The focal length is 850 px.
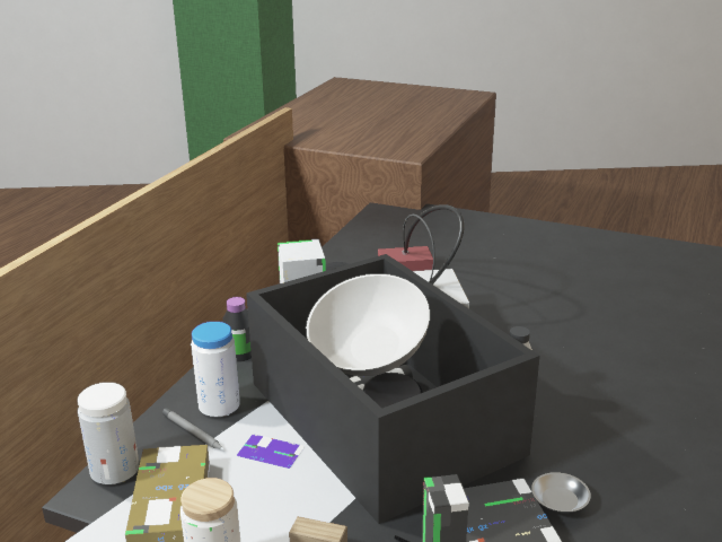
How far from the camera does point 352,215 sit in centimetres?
213.4

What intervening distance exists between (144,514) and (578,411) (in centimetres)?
66.5

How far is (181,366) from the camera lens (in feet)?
6.079

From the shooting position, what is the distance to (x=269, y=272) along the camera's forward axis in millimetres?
2171

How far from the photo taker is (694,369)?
1423 millimetres

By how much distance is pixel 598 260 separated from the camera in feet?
5.896

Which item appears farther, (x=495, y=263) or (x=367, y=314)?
(x=495, y=263)

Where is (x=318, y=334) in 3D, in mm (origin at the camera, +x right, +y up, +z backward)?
(-63, -95, -1267)

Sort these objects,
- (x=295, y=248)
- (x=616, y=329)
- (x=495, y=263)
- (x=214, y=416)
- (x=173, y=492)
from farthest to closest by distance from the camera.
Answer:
(x=495, y=263) → (x=616, y=329) → (x=295, y=248) → (x=214, y=416) → (x=173, y=492)

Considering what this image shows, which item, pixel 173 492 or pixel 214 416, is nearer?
pixel 173 492

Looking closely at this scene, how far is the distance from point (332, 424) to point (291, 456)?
112 mm

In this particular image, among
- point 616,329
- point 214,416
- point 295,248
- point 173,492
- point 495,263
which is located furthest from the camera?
point 495,263

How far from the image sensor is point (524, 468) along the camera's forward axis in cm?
120.5

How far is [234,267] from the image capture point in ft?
6.553

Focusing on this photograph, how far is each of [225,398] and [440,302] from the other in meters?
0.361

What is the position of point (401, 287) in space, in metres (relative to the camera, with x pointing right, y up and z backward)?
(0.061, -0.025, -1.285)

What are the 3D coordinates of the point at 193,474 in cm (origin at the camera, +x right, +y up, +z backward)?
(-22.6, -27.4, -114.5)

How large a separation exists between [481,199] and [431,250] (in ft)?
2.661

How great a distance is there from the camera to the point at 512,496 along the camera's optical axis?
110.9cm

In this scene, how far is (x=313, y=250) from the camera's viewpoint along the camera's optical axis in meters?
1.408

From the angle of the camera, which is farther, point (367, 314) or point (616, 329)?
point (616, 329)

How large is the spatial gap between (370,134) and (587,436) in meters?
1.152

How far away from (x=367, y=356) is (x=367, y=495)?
22.3 centimetres
